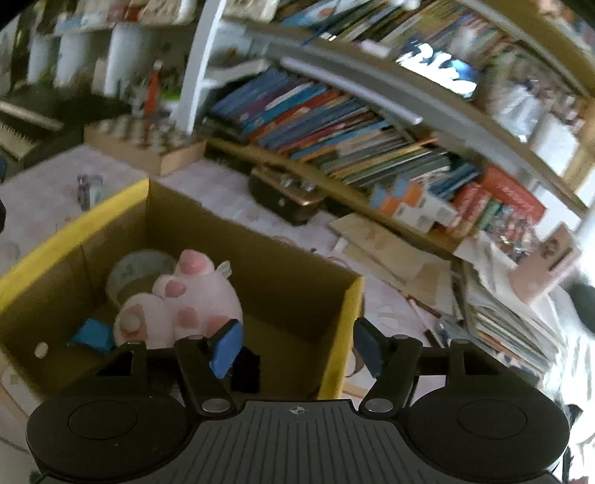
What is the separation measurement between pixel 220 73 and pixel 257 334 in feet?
1.763

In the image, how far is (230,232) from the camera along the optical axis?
0.797ft

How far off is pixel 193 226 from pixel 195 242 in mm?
18

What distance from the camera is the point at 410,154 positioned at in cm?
52.3

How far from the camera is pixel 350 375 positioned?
28.9 cm

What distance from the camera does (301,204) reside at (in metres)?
0.448

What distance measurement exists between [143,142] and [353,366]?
528 mm

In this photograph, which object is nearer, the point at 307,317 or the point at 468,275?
the point at 307,317

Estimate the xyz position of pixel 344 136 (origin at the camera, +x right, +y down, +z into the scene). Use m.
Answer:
(0.097, -0.258, 0.546)

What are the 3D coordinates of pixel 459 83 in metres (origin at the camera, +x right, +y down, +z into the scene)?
(0.285, -0.309, 0.362)

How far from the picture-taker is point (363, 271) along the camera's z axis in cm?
43.9

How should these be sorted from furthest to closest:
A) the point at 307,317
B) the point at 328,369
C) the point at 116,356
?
the point at 307,317
the point at 328,369
the point at 116,356

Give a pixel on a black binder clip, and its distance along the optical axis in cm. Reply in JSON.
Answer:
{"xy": [245, 371], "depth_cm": 24.9}

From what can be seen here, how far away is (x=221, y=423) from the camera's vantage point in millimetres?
49

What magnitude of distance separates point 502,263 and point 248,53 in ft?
2.755

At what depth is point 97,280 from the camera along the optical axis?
222 mm

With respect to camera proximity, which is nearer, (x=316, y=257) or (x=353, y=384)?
(x=316, y=257)

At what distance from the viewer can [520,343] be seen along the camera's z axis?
365 mm
